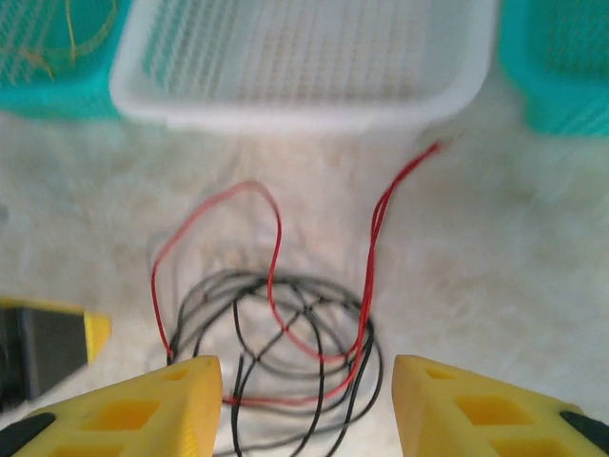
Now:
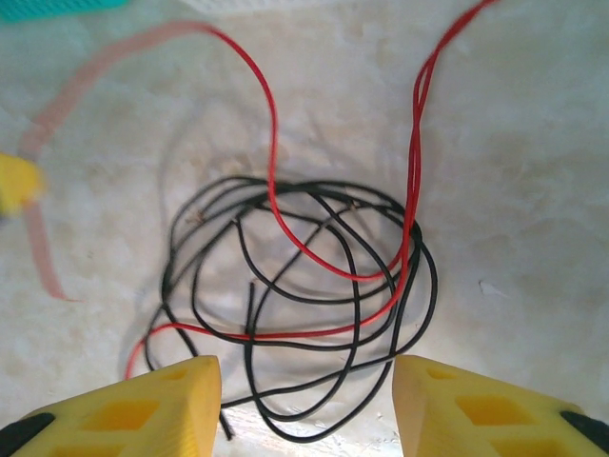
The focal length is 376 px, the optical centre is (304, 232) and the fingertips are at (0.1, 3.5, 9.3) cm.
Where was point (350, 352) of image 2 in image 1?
[314, 419]
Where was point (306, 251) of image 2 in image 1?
[287, 332]
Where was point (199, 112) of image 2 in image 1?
[209, 211]
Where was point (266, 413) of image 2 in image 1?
out of view
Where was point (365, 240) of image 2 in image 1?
[332, 328]
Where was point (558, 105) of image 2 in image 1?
[478, 235]
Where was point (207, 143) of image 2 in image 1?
[215, 238]
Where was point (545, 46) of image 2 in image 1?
[470, 189]
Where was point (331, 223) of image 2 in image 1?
[306, 311]
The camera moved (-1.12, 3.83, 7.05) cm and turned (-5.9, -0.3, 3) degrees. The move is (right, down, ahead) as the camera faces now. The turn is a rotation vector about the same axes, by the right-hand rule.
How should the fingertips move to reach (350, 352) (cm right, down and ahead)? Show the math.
Match in image 1: (314, 419)
Lens distortion: small
Without the rotation = (314, 419) rotated by (5.9, 0.3, -3) degrees = (324, 372)
Disparity in x = 324 - 350 = -26 px
Pixels from centre = 324 - 304 = 20 px
Depth = (focal length * move right - pixels from centre * move ahead) / disparity = (376 * (-1.12) - 20 * 7.05) / (-26) = (-421.12 - 141) / (-26) = -562.12 / (-26) = 21.6 cm
Right of the camera = (x - centre x) * depth / focal length = (350 - 304) * 21.6 / 376 = 2.6 cm
Down from the camera = (y - centre y) * depth / focal length = (352 - 232) * 21.6 / 376 = 6.9 cm
From the fingertips = (right, down, depth) - fingertips = (2.6, 6.9, 21.6) - (0.1, 3.5, 9.3) = (2.5, 3.4, 12.3) cm
Would closing now pinch that exact spot? no
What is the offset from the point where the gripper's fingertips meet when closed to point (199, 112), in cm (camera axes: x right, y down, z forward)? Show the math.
Match in image 1: (209, 211)
Lens distortion: small
Without the rotation = (209, 211) rotated by (5.9, 0.3, -3) degrees = (208, 177)
Disparity in y = 177 - 112 = 65 px
Pixels from centre = 177 - 232 = -55 px
Depth = (focal length * move down - pixels from centre * move ahead) / disparity = (376 * 3.83 - (-55) * 7.05) / 65 = (1440.08 - (-387.75)) / 65 = 1827.83 / 65 = 28.1 cm
Right of the camera = (x - centre x) * depth / focal length = (199 - 304) * 28.1 / 376 = -7.8 cm
Down from the camera = (y - centre y) * depth / focal length = (112 - 232) * 28.1 / 376 = -9.0 cm
From the fingertips = (right, down, depth) - fingertips = (-7.8, -9.0, 28.1) - (0.1, 3.5, 9.3) = (-7.9, -12.5, 18.8) cm
Would closing now pinch that exact spot? no
